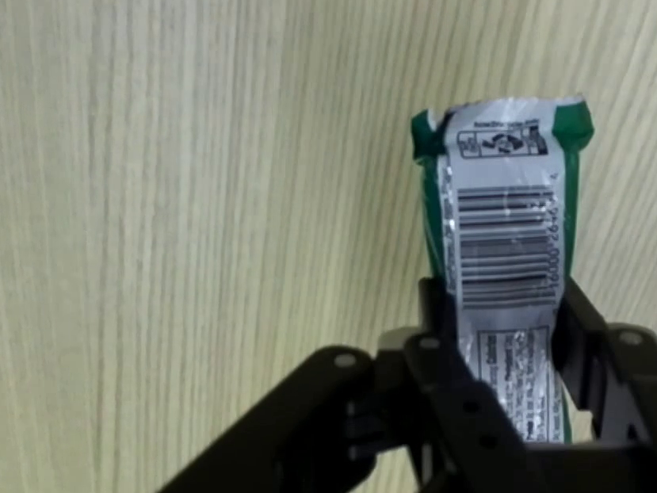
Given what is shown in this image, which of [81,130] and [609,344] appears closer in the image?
[609,344]

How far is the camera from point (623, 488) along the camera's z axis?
81mm

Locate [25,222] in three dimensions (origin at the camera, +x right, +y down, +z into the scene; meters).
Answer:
(-0.124, -0.010, 0.255)

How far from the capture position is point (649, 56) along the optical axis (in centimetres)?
19.9

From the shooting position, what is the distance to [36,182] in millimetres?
247

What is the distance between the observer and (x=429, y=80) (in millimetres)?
213

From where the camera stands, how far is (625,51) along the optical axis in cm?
20.0

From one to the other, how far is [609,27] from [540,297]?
0.115 meters

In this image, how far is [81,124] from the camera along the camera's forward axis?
0.236 meters

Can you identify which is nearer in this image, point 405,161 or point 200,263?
point 405,161

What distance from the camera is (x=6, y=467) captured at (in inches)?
12.17

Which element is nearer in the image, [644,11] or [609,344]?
[609,344]

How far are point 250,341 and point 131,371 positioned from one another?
0.194ft

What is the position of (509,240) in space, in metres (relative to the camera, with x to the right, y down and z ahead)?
(0.046, -0.002, 0.142)

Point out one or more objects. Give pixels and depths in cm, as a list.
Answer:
- green-edged bar (505,237): 14.2 cm

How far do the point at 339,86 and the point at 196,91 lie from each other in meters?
0.054

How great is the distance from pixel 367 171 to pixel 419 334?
0.110 metres

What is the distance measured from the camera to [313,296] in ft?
0.828
